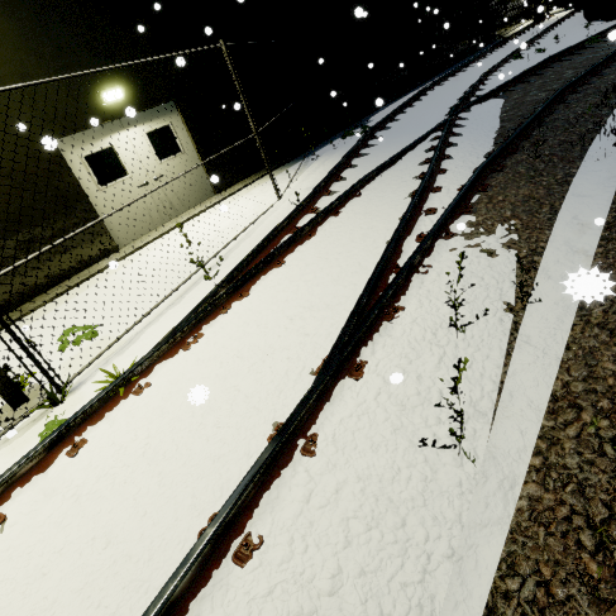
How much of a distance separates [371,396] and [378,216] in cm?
346

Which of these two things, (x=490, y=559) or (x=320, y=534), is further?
(x=320, y=534)

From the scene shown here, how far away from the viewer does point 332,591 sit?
7.03 feet

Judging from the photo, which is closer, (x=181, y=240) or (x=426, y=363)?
(x=426, y=363)

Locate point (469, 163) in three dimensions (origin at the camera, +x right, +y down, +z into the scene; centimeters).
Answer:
(270, -241, 645)

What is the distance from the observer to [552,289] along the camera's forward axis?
362 cm

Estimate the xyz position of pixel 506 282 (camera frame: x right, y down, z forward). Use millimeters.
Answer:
(1918, -253, 3804)

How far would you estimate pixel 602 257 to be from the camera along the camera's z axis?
3.71 metres

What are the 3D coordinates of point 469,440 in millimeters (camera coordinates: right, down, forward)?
(1047, 845, 2630)

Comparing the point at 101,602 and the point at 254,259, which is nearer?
the point at 101,602

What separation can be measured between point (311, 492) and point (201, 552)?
0.67 m

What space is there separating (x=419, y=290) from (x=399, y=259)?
27.5 inches

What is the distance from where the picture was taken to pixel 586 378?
2725 mm

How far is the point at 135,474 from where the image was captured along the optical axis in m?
3.24

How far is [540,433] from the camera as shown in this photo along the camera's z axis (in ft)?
8.40

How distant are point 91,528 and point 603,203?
5881 mm

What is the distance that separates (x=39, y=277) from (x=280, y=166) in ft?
22.2

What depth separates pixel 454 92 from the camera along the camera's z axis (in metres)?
12.0

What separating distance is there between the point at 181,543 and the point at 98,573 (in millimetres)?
552

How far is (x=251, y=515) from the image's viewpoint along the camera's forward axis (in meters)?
2.58

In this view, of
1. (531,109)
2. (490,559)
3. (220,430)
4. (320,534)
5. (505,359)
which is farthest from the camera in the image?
(531,109)

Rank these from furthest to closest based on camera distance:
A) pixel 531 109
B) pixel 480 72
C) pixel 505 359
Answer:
pixel 480 72, pixel 531 109, pixel 505 359

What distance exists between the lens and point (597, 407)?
2.52m
